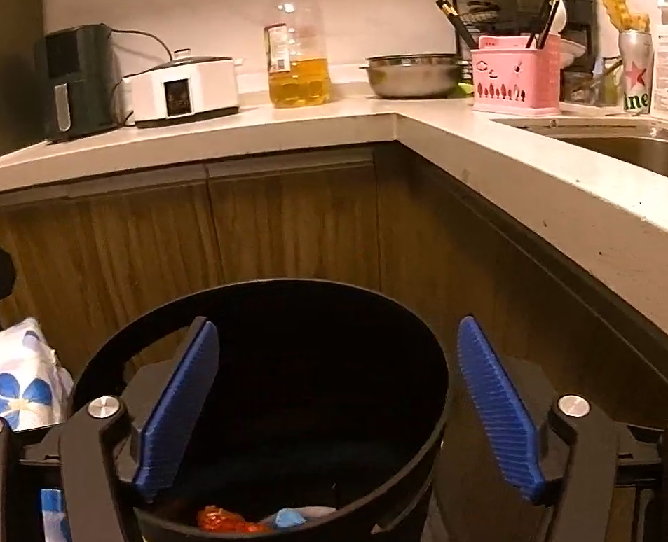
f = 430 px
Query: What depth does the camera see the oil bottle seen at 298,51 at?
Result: 924 millimeters
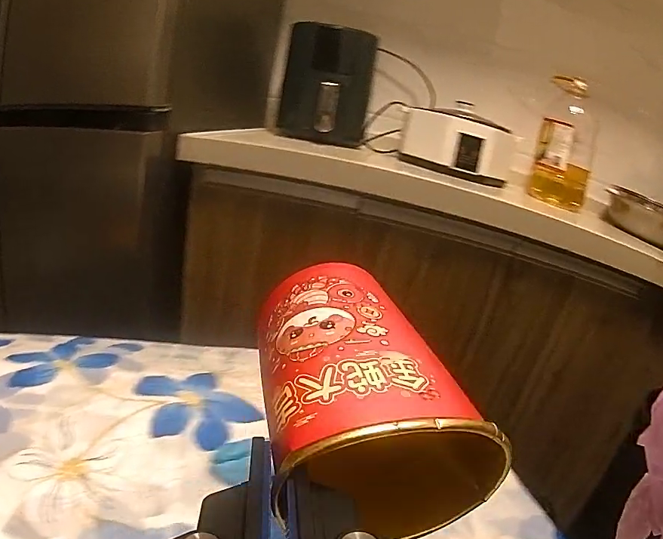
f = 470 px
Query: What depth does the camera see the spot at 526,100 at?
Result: 1210 millimeters
